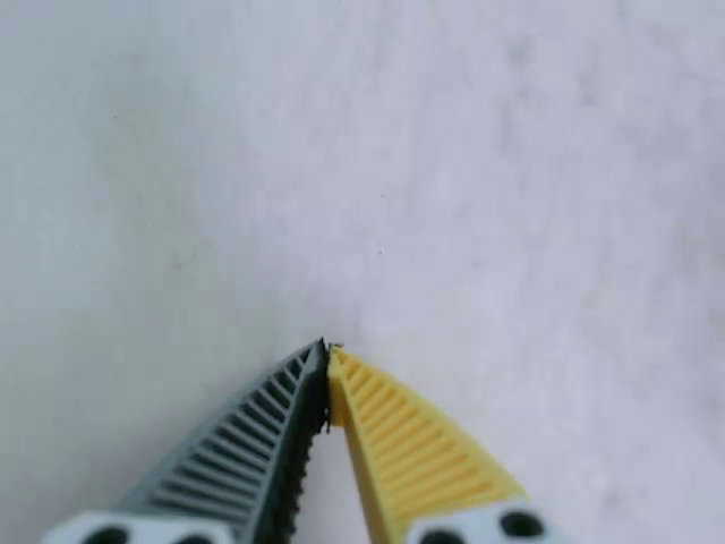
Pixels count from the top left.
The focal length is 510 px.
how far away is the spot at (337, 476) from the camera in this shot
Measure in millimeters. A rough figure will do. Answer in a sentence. In camera coordinates, the spot at (337, 476) has a depth of 145 millimeters.
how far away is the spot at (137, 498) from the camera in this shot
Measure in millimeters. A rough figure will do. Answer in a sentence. In camera coordinates, the spot at (137, 498) has a depth of 80 millimeters.
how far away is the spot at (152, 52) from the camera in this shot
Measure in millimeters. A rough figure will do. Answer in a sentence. In camera coordinates, the spot at (152, 52) has a depth of 182 millimeters.
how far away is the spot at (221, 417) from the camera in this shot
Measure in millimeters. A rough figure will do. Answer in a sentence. In camera coordinates, the spot at (221, 417) has a depth of 98 millimeters.
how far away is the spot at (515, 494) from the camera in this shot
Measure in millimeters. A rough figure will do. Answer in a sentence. In camera coordinates, the spot at (515, 494) has a depth of 81 millimeters.
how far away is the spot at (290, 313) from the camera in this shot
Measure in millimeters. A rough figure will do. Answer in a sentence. In camera coordinates, the spot at (290, 313) has a depth of 155 millimeters.
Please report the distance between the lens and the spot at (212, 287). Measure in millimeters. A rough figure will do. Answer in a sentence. Looking through the camera, the spot at (212, 287) is about 161 millimeters away.
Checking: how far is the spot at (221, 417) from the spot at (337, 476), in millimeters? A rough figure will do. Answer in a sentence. Between the spot at (221, 417) and the spot at (337, 476), the distance is 59 millimeters.
